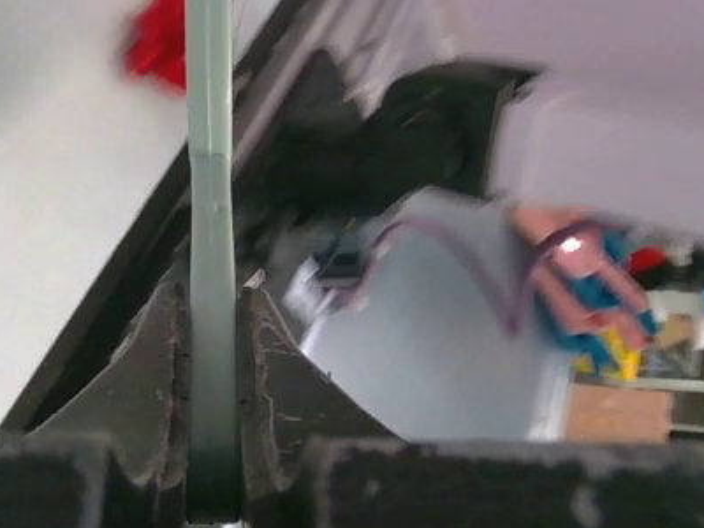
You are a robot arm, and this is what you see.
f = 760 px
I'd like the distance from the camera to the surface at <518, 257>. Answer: about 82.5 centimeters
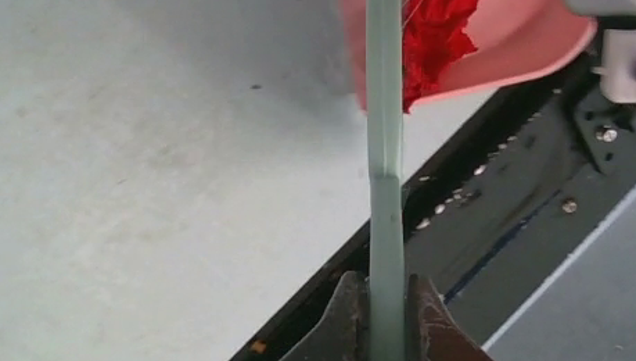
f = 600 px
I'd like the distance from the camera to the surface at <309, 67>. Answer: about 28.6 centimeters
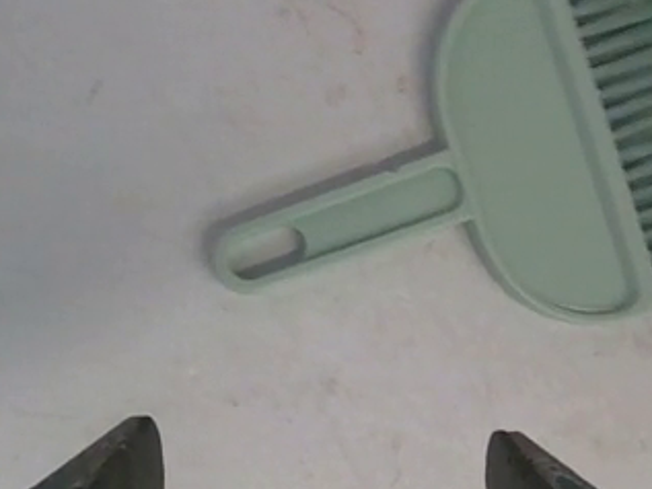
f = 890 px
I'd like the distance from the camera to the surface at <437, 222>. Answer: about 28.0 centimeters
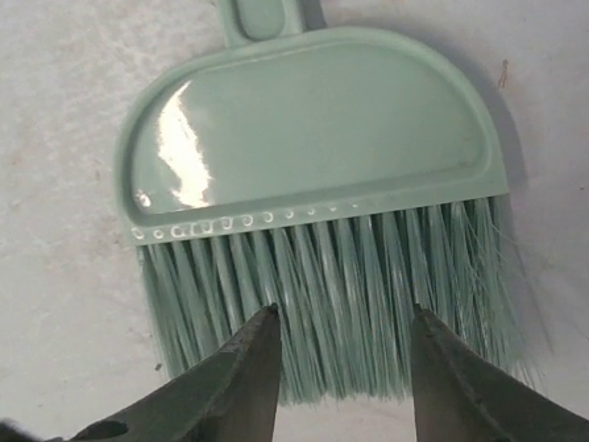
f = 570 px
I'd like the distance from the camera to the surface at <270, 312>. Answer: about 14.5 centimeters
